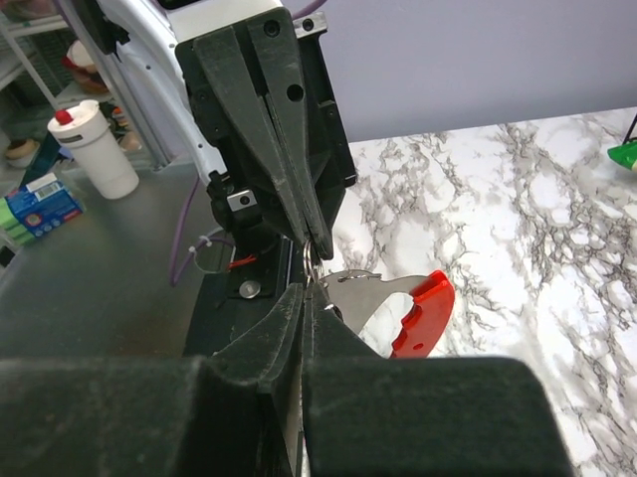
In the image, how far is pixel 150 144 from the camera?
0.78 m

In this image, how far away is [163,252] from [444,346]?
1.468ft

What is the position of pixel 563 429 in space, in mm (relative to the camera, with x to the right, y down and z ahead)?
(230, 180, 366)

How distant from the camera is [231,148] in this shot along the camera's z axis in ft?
0.72

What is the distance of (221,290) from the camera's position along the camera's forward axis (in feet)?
1.81

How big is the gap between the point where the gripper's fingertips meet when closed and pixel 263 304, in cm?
38.6

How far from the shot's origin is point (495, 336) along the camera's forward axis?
441mm

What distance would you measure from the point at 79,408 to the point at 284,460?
0.05 meters

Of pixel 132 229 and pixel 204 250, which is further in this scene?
pixel 132 229

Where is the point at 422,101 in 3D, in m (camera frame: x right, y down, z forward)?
(0.188, -0.258, 0.724)

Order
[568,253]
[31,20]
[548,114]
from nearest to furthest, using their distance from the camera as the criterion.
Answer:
[568,253]
[548,114]
[31,20]

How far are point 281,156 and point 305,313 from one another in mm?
89

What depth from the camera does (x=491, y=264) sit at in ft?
1.67

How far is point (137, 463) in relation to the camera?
0.096ft

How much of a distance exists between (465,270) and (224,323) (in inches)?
12.70

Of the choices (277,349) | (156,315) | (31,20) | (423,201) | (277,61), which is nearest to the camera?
(277,349)

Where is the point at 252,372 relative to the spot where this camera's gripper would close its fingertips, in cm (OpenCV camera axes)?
(-0.6, 0.4, -7.9)

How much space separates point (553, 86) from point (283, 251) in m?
0.57

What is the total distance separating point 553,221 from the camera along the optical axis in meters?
0.54

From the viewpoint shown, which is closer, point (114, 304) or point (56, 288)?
point (114, 304)

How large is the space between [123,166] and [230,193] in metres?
0.38

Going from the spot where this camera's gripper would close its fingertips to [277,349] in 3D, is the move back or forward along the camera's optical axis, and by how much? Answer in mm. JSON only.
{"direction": "back", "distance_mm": 64}

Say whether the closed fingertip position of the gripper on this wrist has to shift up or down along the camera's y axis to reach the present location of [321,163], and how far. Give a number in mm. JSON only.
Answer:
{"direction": "up", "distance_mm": 60}

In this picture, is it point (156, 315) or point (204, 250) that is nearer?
point (156, 315)

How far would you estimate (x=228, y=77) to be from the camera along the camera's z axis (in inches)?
7.28

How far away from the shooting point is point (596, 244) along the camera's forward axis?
1.643ft

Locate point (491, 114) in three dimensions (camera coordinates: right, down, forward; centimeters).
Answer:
(32.3, -24.0, 73.8)
